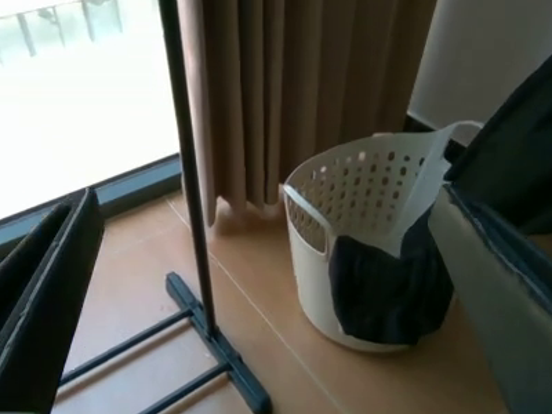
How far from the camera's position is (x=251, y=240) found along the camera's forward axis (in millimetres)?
1257

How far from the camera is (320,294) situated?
0.960 m

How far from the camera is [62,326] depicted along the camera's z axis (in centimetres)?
16.5

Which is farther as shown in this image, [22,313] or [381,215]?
[381,215]

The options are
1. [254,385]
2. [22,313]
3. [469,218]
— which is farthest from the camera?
[254,385]

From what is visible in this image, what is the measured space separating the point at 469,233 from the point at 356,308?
24.51 inches

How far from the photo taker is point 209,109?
3.389 feet

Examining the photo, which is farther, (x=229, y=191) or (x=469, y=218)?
(x=229, y=191)

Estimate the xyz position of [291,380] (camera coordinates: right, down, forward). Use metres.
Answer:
(0.032, 0.373, 0.965)

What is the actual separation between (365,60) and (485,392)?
0.854m

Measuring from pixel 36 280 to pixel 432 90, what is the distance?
147.3cm

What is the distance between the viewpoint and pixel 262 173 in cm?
121.1

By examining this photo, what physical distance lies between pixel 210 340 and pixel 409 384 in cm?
43.8

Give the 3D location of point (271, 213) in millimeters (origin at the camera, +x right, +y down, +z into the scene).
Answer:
(-18, 18, 1314)

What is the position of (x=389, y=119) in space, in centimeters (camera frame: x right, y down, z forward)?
(35.5, -27.7, 147.8)

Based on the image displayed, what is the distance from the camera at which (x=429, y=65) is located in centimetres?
143.1

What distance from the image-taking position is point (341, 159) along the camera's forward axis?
1065 millimetres

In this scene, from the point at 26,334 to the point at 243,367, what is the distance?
872 millimetres

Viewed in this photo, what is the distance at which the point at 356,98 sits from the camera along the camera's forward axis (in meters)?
1.334

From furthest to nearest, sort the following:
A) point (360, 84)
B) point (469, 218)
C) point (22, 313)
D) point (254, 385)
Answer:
point (360, 84) → point (254, 385) → point (469, 218) → point (22, 313)

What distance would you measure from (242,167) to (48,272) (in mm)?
1003

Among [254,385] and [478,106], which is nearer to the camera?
[254,385]

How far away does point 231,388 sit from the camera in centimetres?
95.5
